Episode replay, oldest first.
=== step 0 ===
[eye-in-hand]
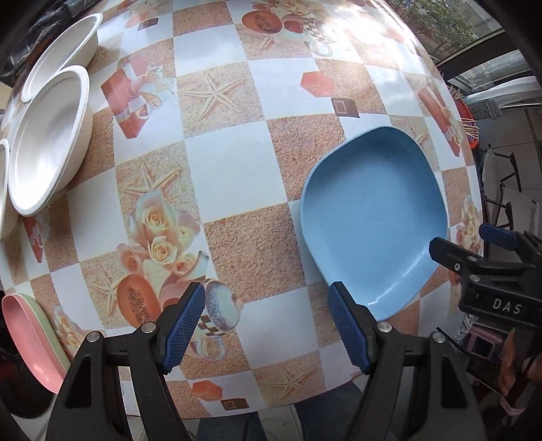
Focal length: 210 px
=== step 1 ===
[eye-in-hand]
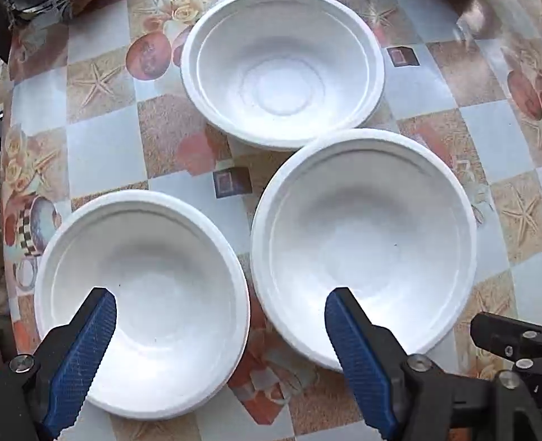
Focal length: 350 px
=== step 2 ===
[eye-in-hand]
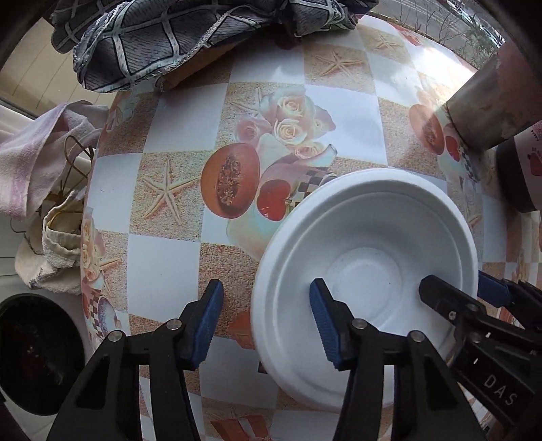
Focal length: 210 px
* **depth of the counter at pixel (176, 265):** 134 millimeters
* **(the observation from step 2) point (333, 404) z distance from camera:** 78 millimeters
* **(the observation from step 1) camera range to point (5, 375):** 60 millimeters
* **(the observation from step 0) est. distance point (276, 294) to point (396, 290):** 125 millimeters
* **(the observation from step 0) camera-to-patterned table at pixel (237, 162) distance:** 153 millimeters
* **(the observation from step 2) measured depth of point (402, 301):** 121 millimeters
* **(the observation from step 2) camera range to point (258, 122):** 137 millimeters
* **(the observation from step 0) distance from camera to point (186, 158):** 148 millimeters
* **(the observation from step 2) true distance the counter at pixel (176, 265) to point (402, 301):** 163 millimeters
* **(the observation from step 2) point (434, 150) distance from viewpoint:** 124 millimeters
